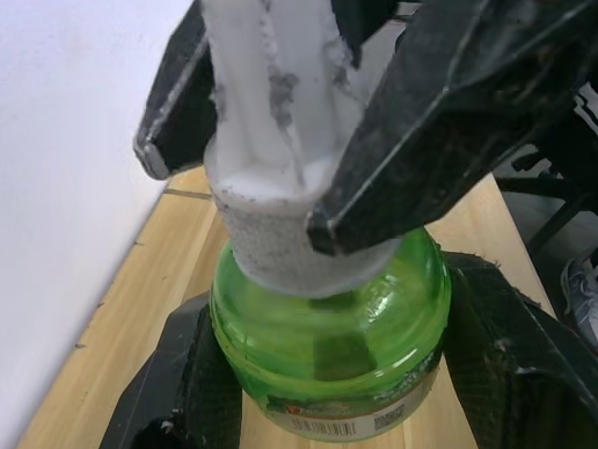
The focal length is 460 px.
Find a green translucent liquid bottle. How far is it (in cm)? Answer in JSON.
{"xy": [336, 368], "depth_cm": 6.7}
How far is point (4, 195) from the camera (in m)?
0.202
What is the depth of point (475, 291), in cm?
7.3
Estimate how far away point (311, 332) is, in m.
0.066
